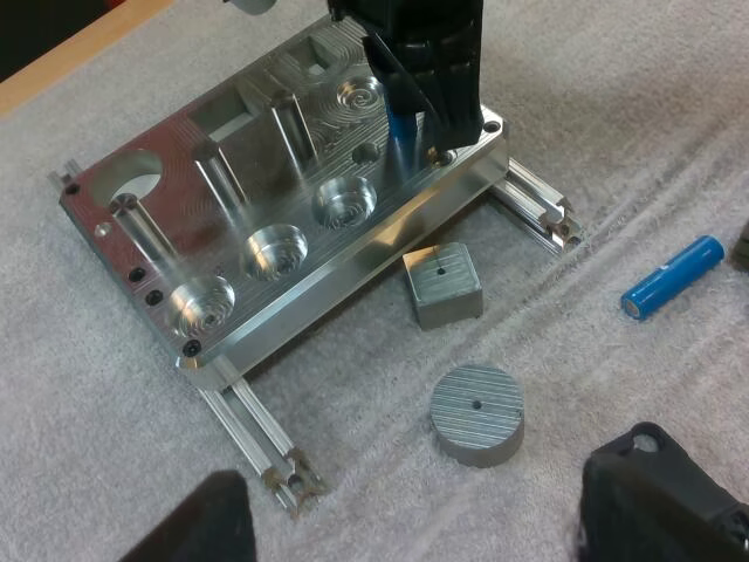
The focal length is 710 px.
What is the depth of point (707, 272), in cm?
42.8
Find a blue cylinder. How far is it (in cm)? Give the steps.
Location: (695, 260)
Edges: (626, 312), (718, 243)
Apparent span = sqrt((718 - 626)^2 + (312 - 243)^2) = 115 px
Real span ≈ 6.7 cm
Depth = focal length * real span / apparent span = 710 * 6.7 / 115 = 41.4 cm
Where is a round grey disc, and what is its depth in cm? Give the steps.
Location: (476, 401)
Edges: (477, 367), (477, 466)
Apparent span = 466 - 367 = 99 px
Real span ≈ 5.3 cm
Depth = focal length * real span / apparent span = 710 * 5.3 / 99 = 38.0 cm
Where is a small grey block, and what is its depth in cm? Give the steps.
Location: (446, 286)
Edges: (435, 246), (453, 321)
Apparent span = sqrt((453 - 435)^2 + (321 - 246)^2) = 77 px
Real span ≈ 4.7 cm
Depth = focal length * real span / apparent span = 710 * 4.7 / 77 = 43.3 cm
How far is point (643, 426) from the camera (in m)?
0.378
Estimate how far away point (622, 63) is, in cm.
53.2
